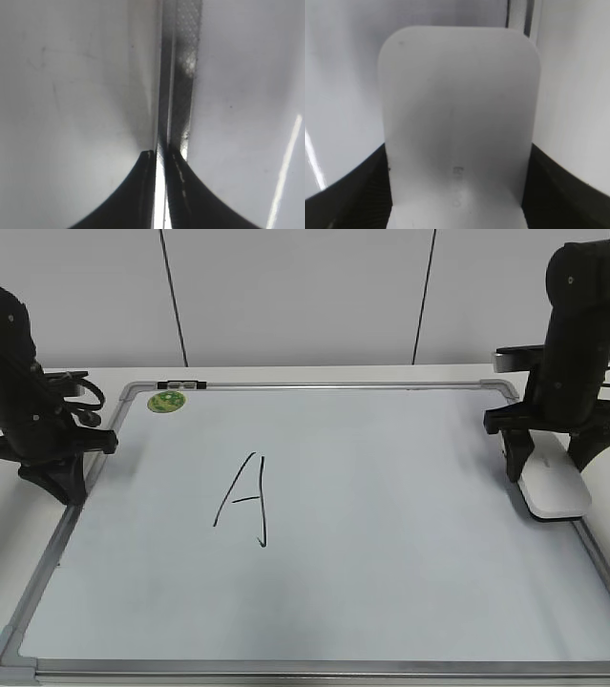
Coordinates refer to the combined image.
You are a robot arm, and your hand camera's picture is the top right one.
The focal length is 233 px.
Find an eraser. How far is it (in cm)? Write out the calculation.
Position in the image: (457, 119)
Endpoints: (384, 127), (532, 127)
Apparent span = 532 - 384 = 148 px
Physical span: about 6.1 cm
Distance from the camera = focal length * physical span / apparent span = 233 * 6.1 / 148 = 9.6 cm
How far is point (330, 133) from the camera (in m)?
0.154
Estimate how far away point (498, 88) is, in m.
0.091
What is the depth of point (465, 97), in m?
0.091
